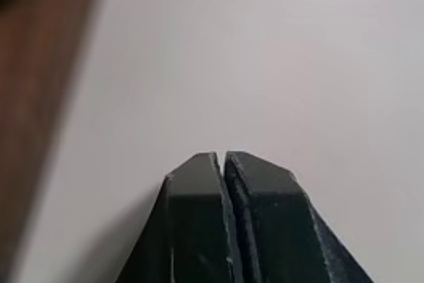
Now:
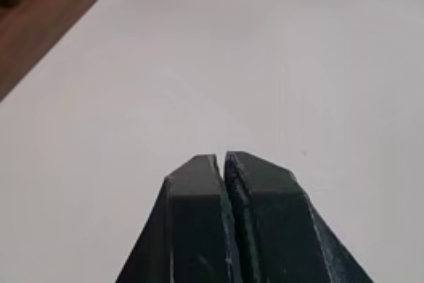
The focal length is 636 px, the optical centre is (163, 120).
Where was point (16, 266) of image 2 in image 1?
out of view
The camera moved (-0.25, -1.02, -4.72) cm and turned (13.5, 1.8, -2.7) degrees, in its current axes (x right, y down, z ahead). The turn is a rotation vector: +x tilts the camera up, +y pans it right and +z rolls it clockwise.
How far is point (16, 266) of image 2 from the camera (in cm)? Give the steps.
In image 1: out of view, so can't triangulate
Estimated depth ≈ 15.4 cm
